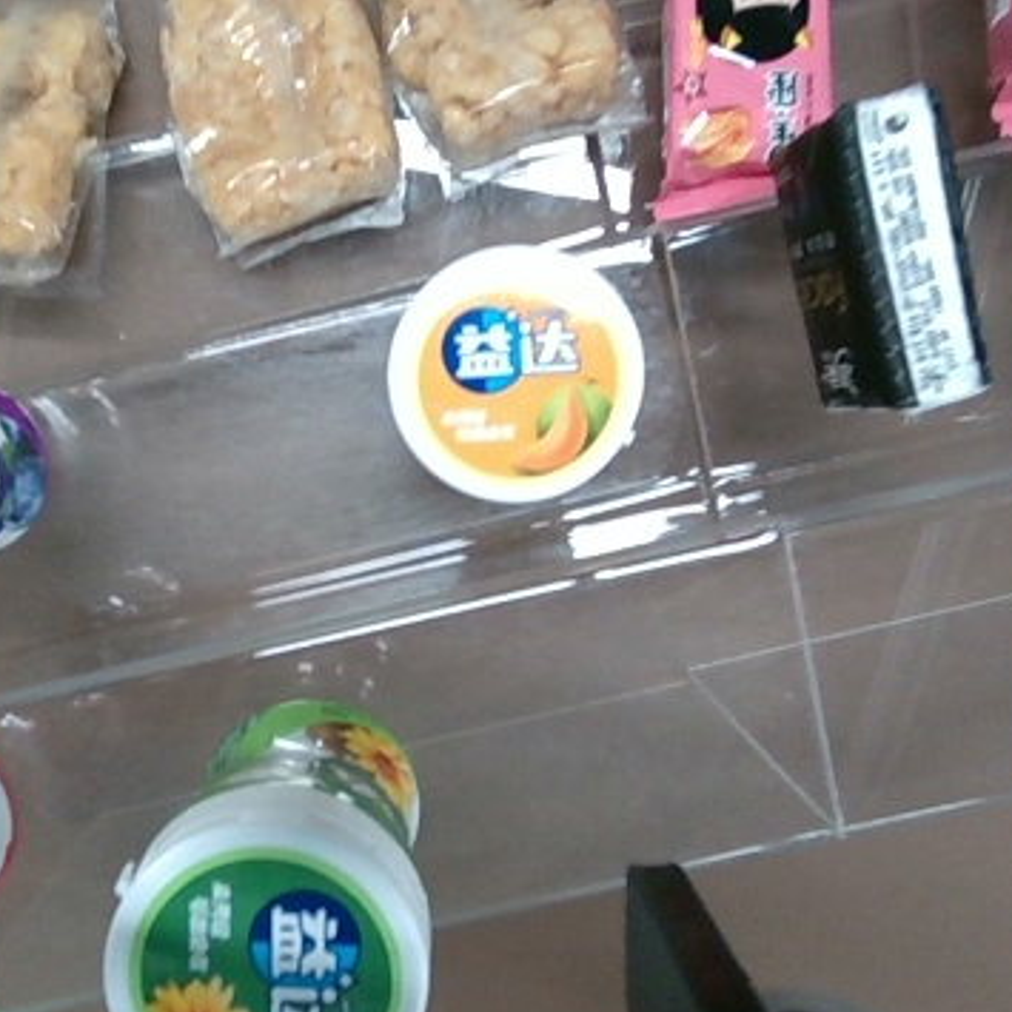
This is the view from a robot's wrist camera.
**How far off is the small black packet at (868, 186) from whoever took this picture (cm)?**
Roughly 25.5 cm

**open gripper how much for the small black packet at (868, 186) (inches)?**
Roughly 1.7 in

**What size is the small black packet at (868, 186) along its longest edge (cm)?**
Roughly 7.2 cm

